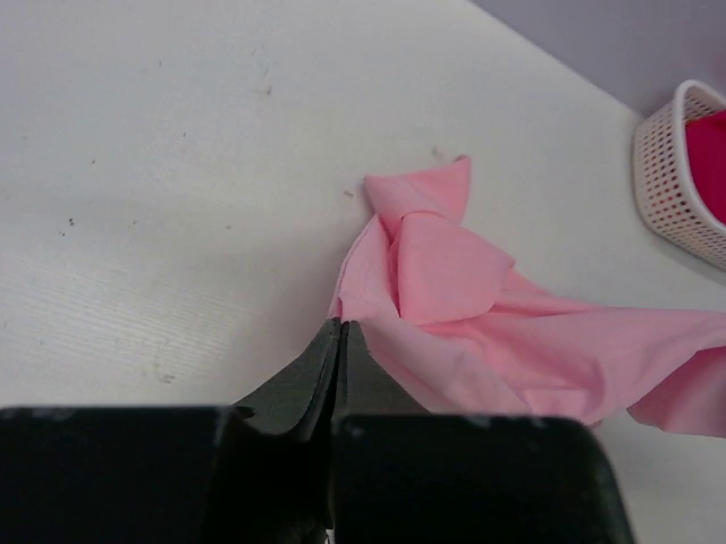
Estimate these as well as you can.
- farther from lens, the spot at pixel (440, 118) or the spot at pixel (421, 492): the spot at pixel (440, 118)
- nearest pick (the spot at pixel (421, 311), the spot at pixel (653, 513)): the spot at pixel (421, 311)
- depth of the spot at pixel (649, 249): 63.5 cm
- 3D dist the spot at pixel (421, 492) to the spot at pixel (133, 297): 34.9 cm
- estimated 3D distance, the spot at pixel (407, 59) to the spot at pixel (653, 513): 60.2 cm
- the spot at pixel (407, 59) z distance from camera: 51.7 cm
